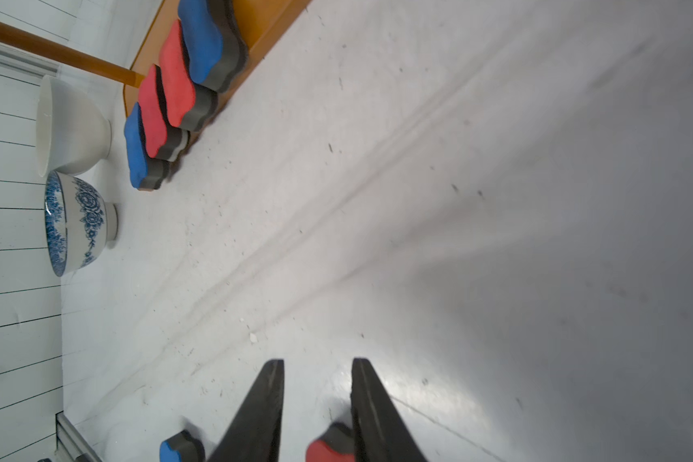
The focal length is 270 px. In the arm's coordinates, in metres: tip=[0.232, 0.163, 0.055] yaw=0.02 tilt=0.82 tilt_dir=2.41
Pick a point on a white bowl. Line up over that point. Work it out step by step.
White bowl: at (80, 219)
Where the gripper would land: (376, 337)
Offset right in the image ≈ -0.338 m
Offset up in the image ≈ 0.059 m
Image right, in the arm's axes = (cos(yaw), sin(yaw)) = (cos(0.02), sin(0.02)) = (1.000, 0.020)
Image up, in the arm's axes = (-sin(yaw), cos(yaw)) = (-0.020, 1.000)
Move = offset right × image right + offset up × image up = -0.338 × (1.000, 0.020) + 0.059 × (-0.020, 1.000) = (-0.339, 0.052) m
Goal = tip + move = (0.232, 0.163) + (-0.339, 0.052) = (-0.107, 0.215) m
Distance to move = √((-0.339)² + 0.052²) = 0.343 m
Already lined up (within 0.02 m)? 0.343 ≥ 0.02, so no
